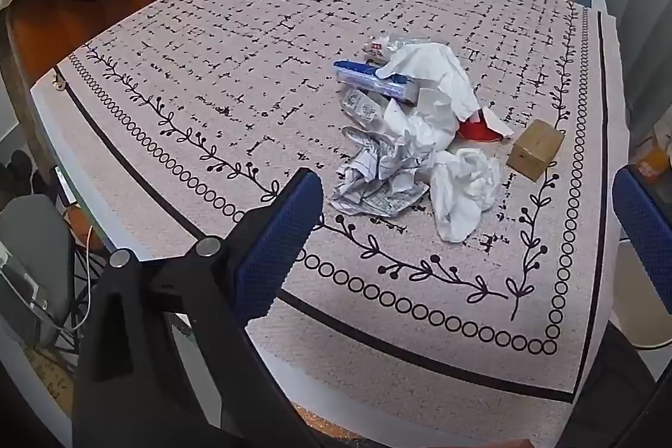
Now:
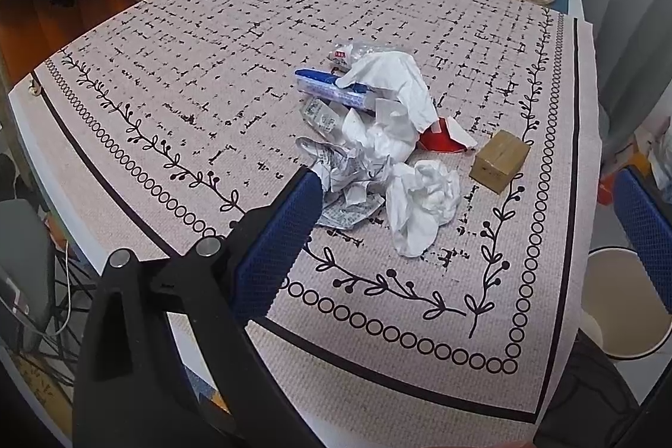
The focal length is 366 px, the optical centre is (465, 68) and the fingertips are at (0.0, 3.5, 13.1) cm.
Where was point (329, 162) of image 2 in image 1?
[375, 150]
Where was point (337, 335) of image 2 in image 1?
[383, 321]
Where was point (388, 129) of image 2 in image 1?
[430, 118]
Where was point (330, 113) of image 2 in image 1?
[371, 103]
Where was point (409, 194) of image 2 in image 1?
[455, 180]
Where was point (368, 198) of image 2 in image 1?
[414, 185]
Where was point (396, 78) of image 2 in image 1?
[437, 69]
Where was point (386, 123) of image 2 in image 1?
[428, 113]
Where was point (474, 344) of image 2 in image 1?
[515, 326]
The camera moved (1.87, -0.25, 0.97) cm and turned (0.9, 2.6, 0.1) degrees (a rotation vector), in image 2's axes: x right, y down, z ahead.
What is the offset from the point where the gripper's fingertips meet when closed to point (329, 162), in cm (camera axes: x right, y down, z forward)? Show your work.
Match in image 1: (375, 150)
Lens distortion: too large to triangulate
Depth by eye ~ 21.7 cm
Right of the camera ~ -8.7 cm
Down from the camera ~ 6.0 cm
Offset = (right, down, depth) - fingertips = (-8.7, 6.0, 21.7) - (0.0, 3.5, 13.1) = (-8.7, 2.5, 8.6) cm
Is that point where the fingertips would close? no
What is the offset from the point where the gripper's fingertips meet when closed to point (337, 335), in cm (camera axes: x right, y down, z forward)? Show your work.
Match in image 1: (383, 321)
Lens distortion: too large to triangulate
Depth by eye ~ 16.3 cm
Right of the camera ~ -7.6 cm
Down from the camera ~ 15.8 cm
Offset = (right, down, depth) - fingertips = (-7.6, 15.8, 16.3) - (0.0, 3.5, 13.1) = (-7.6, 12.3, 3.2) cm
Is that point where the fingertips would close? no
